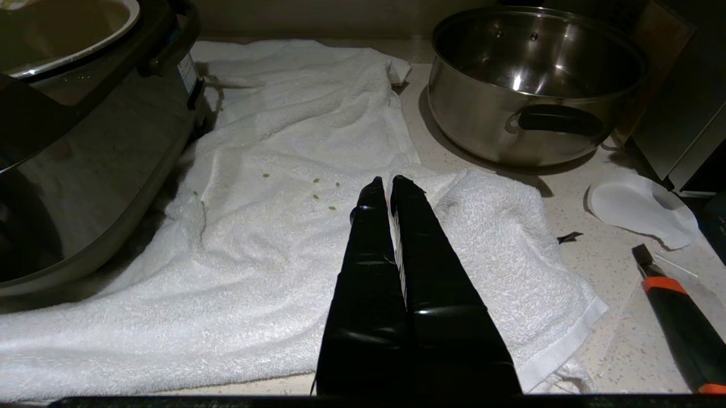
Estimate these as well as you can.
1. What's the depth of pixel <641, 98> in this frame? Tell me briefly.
The distance between the lens and pixel <641, 98> is 450 mm.
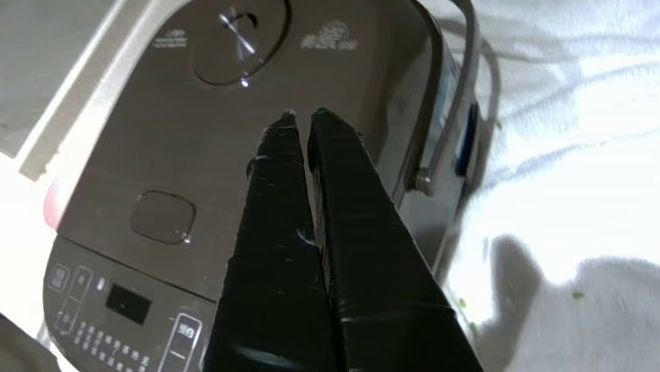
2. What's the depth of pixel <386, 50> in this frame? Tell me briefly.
The distance between the lens and pixel <386, 50> is 359 mm.
